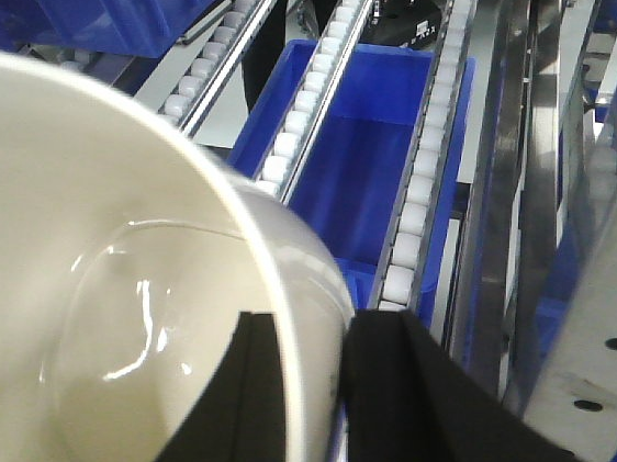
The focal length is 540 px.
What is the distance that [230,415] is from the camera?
7.9 centimetres

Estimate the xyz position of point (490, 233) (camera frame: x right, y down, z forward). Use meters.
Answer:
(0.167, 0.002, 0.494)

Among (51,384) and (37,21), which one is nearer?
(51,384)

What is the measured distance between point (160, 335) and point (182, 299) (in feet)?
0.042

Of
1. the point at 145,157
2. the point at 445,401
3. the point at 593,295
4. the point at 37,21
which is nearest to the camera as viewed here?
the point at 445,401

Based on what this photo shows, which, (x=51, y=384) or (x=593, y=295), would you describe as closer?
(x=51, y=384)

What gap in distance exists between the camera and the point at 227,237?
0.519 feet

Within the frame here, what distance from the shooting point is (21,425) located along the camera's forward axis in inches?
6.12

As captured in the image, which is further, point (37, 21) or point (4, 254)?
point (37, 21)

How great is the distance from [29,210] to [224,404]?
0.321ft

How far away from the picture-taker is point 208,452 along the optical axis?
7.2cm

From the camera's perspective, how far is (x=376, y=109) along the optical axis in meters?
1.019

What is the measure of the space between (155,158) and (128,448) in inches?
3.42

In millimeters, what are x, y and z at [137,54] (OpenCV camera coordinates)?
(-177, -185, 566)

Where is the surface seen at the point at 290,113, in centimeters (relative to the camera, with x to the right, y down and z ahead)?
(-1.9, -12.3, 56.3)

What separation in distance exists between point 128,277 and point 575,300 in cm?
18.9

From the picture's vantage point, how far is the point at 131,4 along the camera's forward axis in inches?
20.32

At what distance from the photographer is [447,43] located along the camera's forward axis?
2.109 ft

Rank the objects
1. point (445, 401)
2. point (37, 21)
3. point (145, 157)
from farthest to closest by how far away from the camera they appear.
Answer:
point (37, 21) > point (145, 157) > point (445, 401)

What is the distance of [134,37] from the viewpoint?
1.791 ft

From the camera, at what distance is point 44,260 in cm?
15.9

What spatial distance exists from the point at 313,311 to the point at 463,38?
64.2cm

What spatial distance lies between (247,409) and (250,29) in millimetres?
647
